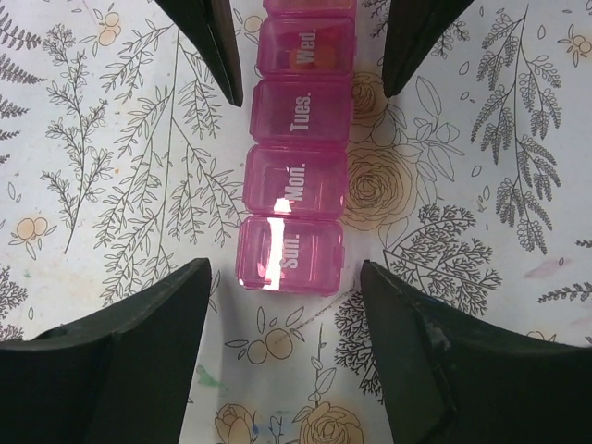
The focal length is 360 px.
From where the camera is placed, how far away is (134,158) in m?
0.173

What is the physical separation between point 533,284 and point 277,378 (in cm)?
11.1

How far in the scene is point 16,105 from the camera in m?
0.186

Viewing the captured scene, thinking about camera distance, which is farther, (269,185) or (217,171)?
(217,171)

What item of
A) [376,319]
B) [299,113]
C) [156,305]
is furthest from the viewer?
[299,113]

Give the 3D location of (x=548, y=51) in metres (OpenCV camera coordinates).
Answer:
(0.114, -0.076, 0.157)

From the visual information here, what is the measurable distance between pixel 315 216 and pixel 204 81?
0.092 m

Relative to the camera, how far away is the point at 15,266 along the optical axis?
0.566 feet

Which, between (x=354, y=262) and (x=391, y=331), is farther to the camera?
(x=354, y=262)

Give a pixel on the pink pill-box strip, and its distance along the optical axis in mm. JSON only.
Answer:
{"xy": [296, 176], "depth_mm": 139}

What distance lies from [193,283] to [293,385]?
0.063 meters

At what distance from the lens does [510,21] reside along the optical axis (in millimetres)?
161

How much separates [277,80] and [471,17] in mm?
97

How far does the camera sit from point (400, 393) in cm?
9.6

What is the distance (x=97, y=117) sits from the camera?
7.05 inches

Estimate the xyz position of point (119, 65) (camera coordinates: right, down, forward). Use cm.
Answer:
(-8.6, -8.1, 18.2)

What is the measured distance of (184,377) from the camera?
0.115 metres

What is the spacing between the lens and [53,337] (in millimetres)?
70
